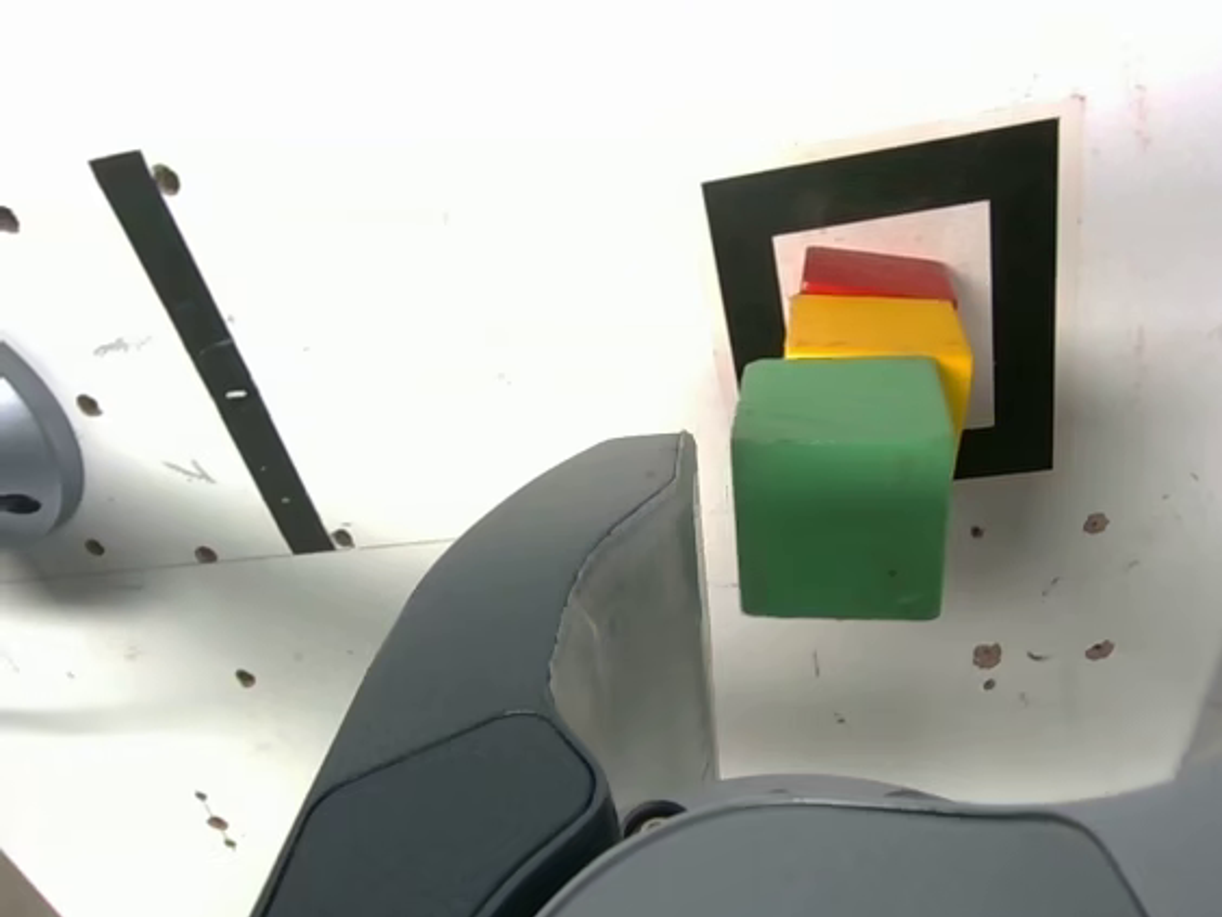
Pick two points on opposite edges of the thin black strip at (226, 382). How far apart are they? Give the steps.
True size ≈ 14.7 cm
Edge pixels: (114, 157), (311, 551)
Apparent size = √((311 − 114)² + (551 − 157)²) = 441 px
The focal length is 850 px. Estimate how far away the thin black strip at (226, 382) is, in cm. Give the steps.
Distance from the camera = focal length × true size ÷ apparent size = 850 × 14.7 ÷ 441 = 28.3 cm
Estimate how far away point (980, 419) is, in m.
0.27
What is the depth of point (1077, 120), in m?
0.22
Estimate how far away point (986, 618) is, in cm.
30.8
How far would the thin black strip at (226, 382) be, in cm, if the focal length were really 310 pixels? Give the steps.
Distance from the camera = focal length × true size ÷ apparent size = 310 × 14.7 ÷ 441 = 10.3 cm
